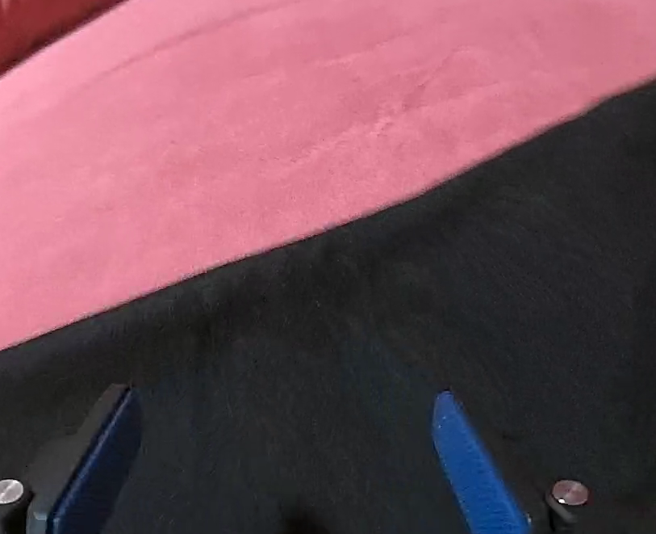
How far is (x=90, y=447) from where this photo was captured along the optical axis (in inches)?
3.25

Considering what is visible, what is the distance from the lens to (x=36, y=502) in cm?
6.5

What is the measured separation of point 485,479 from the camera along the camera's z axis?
85mm

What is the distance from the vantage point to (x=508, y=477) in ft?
0.263

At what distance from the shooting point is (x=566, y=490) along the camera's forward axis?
75 mm
